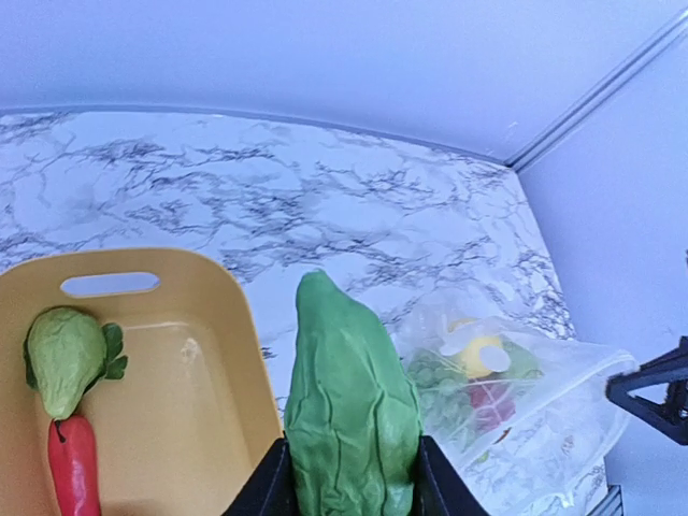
Looking through the camera, pixel (x=621, y=388) is about 20 cm away.
Looking through the camera, pixel (x=198, y=153) is about 41 cm away.
Looking through the camera, pixel (x=461, y=163) is about 63 cm away.
Looking through the camera, pixel (x=448, y=263) is about 51 cm away.
Looking through the camera, pixel (x=307, y=350) is about 9 cm away.
Looking through the camera, pixel (x=364, y=320) is about 9 cm away.
Measured point to point, pixel (x=140, y=139) and pixel (x=461, y=163) are 53 cm apart.
